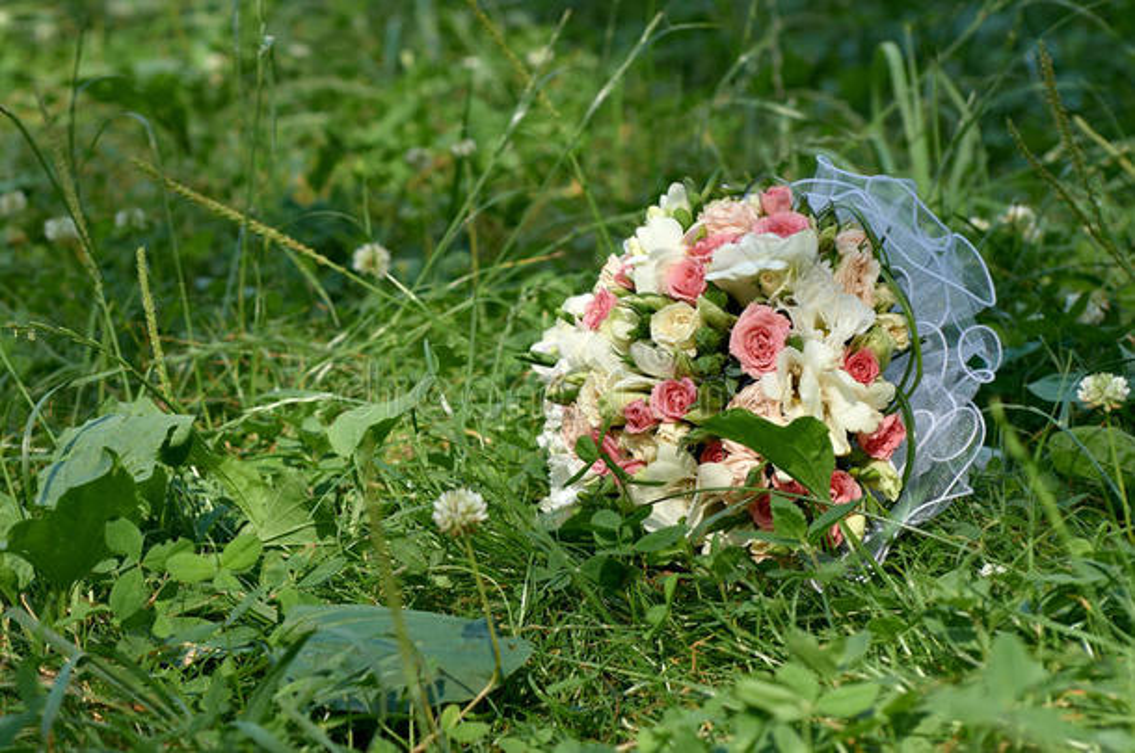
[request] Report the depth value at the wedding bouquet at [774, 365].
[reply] Approximately 84.7 cm.
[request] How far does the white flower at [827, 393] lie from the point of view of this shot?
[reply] Approximately 84.6 cm.
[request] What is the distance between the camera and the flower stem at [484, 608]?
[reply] Approximately 80.8 cm.
